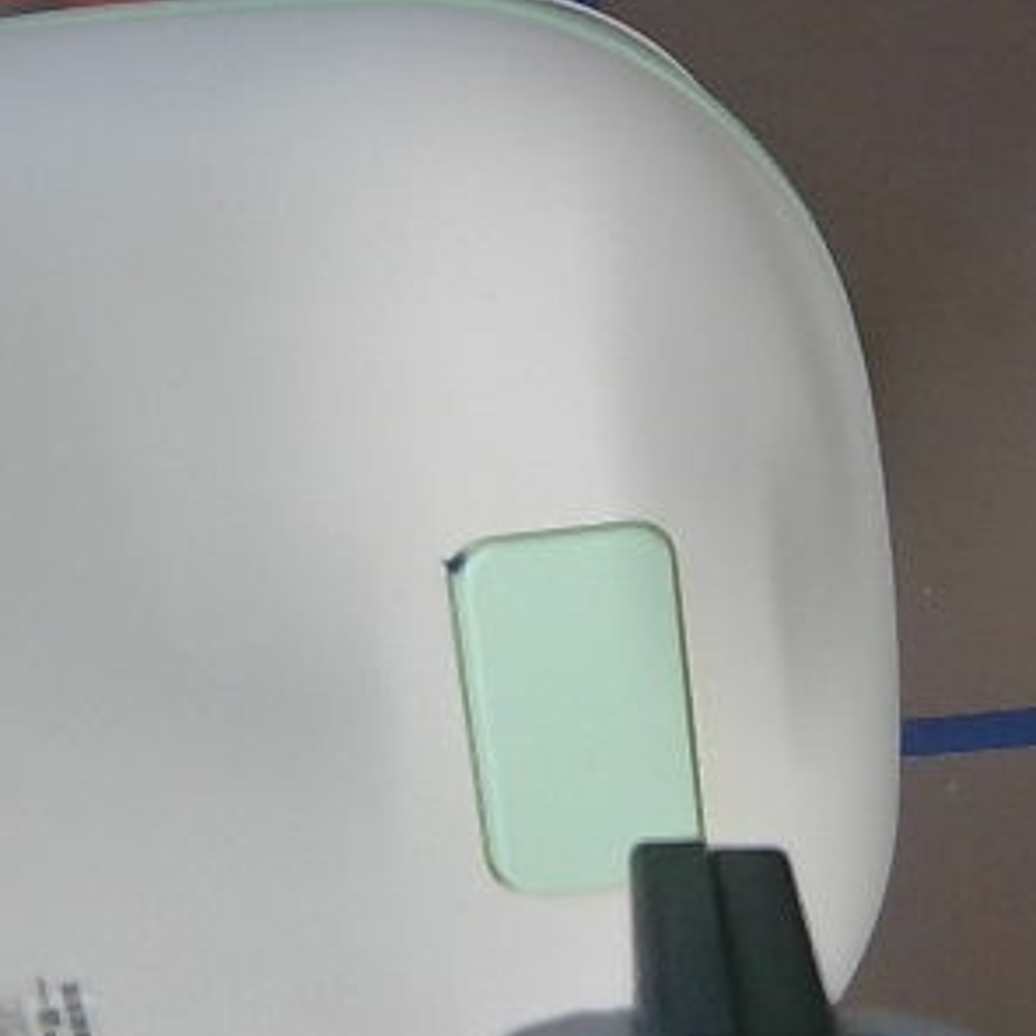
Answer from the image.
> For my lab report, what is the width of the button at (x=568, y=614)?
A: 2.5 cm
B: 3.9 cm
A: 2.5 cm
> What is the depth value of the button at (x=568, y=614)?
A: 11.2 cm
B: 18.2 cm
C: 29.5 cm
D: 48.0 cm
B: 18.2 cm
